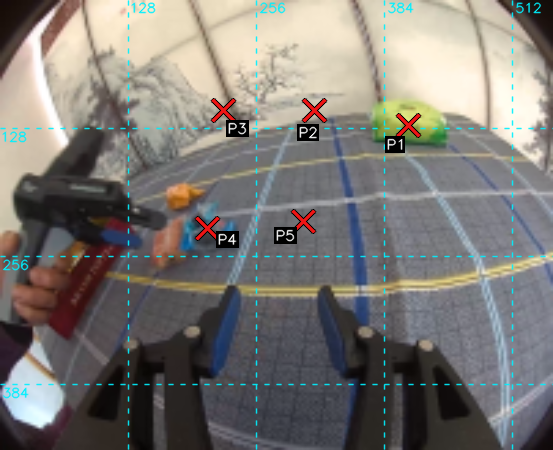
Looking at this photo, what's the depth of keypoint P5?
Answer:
I'd estimate 20.9 centimeters.
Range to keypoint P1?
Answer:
Roughly 26.0 centimeters from the viewpoint.
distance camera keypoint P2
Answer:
Maybe 60.1 centimeters.
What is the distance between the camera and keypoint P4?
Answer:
Somewhere near 20.6 centimeters.
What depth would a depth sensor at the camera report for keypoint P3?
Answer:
65.2 centimeters from the camera.
